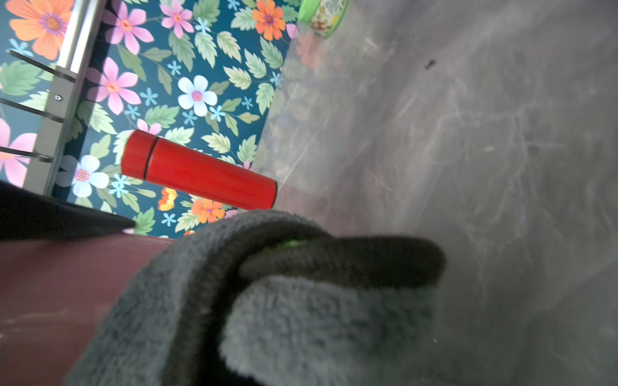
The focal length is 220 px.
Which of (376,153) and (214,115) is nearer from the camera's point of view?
(376,153)

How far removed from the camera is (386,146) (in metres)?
0.19

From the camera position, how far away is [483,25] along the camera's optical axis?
142mm

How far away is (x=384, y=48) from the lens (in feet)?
0.75

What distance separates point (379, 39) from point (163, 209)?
0.57 metres

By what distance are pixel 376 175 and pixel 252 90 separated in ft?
1.66

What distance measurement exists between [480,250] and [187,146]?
59.2 cm

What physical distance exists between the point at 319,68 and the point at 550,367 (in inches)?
15.61

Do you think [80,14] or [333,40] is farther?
[80,14]

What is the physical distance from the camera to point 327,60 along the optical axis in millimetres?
353

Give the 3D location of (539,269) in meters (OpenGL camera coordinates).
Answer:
(0.104, -0.030, -0.093)

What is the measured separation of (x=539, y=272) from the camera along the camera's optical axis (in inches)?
3.64

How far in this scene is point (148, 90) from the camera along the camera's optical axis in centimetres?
49.6

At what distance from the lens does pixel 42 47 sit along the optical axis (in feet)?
1.36

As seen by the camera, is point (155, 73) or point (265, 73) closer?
point (155, 73)

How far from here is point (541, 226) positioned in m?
0.10

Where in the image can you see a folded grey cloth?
[301, 317]

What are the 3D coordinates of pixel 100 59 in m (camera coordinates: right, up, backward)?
(-0.418, 0.267, -0.455)
